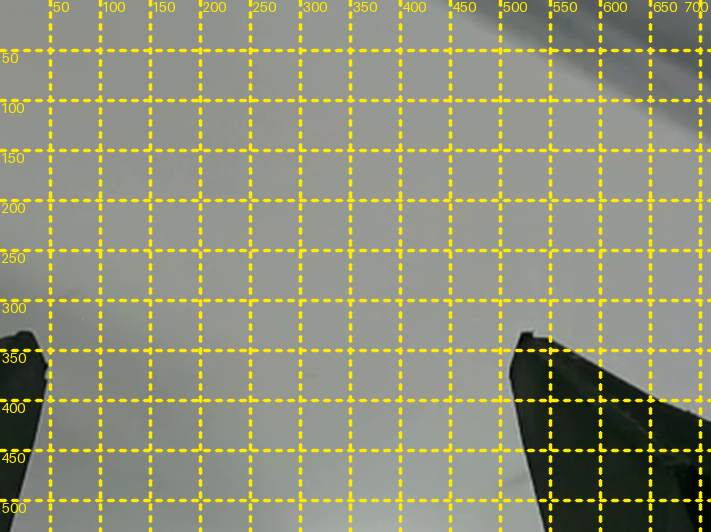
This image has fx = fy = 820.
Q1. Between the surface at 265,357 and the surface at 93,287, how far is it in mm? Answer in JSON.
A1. {"value_mm": 87}

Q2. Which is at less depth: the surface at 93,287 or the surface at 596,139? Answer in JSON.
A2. {"value": "surface at 93,287"}

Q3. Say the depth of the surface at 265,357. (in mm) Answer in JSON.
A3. {"value_mm": 384}

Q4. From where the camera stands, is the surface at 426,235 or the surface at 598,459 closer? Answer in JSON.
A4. {"value": "surface at 598,459"}

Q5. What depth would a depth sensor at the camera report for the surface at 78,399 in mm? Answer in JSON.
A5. {"value_mm": 362}

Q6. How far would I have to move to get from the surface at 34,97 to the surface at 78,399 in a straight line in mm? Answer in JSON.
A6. {"value_mm": 153}

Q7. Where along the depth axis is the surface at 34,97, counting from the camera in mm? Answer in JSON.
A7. {"value_mm": 401}

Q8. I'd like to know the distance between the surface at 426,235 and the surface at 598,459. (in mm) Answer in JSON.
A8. {"value_mm": 309}

